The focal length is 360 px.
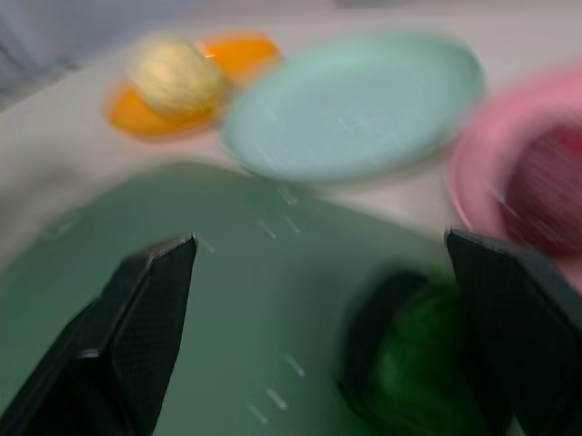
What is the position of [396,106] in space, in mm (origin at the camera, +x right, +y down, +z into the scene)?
(81, -82, 262)

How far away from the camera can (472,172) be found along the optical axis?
0.621 feet

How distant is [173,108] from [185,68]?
0.036 metres

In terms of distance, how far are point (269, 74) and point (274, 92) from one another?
0.020 meters

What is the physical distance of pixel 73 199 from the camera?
0.316 m

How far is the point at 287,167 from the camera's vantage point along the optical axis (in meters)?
0.252

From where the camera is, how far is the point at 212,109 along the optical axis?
0.334 m

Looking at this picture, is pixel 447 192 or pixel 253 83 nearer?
pixel 447 192

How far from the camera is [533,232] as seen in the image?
14.5cm

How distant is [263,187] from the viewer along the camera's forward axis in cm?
24.8

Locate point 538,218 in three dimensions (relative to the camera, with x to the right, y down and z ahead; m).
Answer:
(0.100, 0.000, 0.141)

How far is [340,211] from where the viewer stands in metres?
0.211

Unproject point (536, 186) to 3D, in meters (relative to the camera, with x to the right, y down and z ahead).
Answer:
(0.099, -0.012, 0.141)

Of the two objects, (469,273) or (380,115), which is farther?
(380,115)

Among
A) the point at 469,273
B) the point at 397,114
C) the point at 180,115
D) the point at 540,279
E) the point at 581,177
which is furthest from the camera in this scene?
the point at 180,115

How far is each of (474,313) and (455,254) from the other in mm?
16

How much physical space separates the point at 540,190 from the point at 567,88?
12.1cm

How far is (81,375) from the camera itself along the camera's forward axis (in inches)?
2.18

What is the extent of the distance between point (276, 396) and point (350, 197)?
0.119 metres

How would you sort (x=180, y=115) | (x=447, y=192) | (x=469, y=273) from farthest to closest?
(x=180, y=115) → (x=447, y=192) → (x=469, y=273)

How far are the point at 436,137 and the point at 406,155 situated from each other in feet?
0.067

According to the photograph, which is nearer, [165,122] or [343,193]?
[343,193]

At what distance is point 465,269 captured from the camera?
0.290ft
